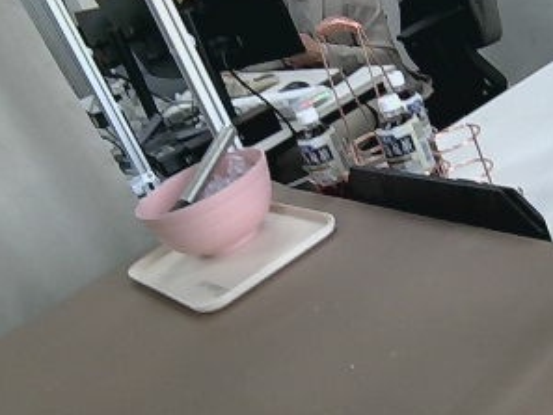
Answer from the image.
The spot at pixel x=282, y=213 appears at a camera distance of 1.255m.
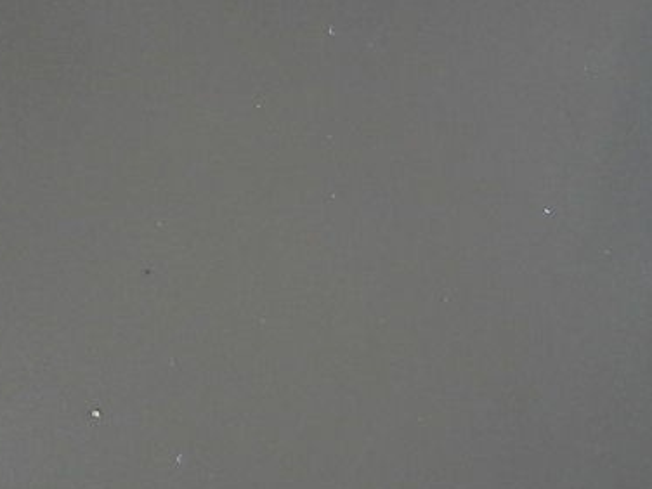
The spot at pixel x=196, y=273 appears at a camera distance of 0.330m.
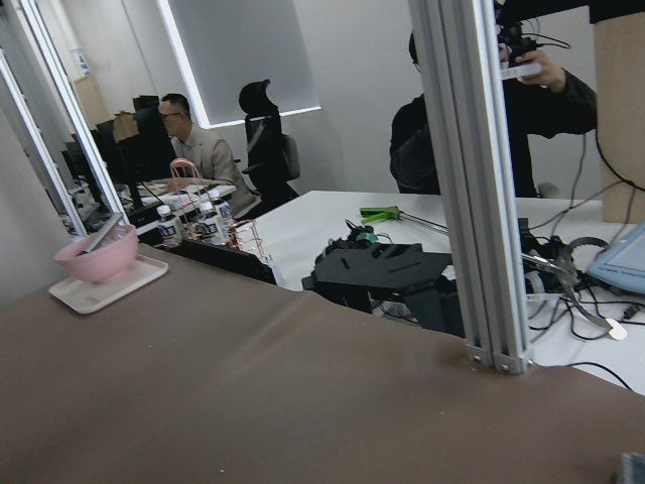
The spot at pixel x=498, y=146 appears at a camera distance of 0.415m.
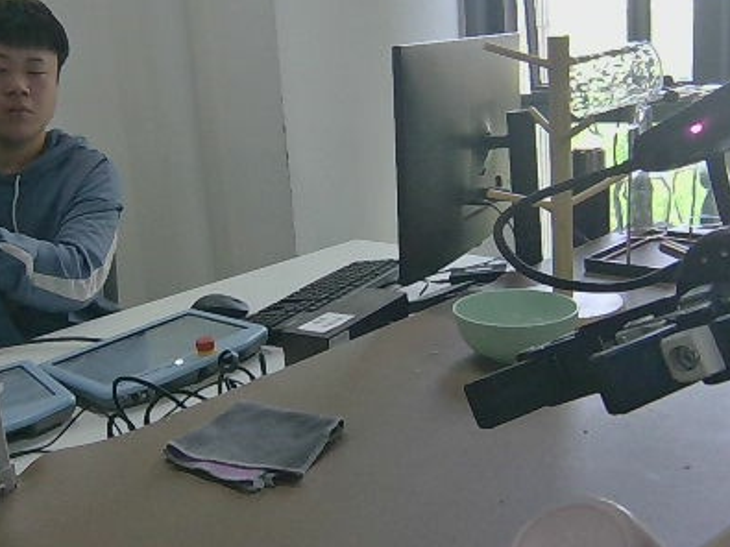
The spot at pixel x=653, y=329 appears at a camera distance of 0.303m.
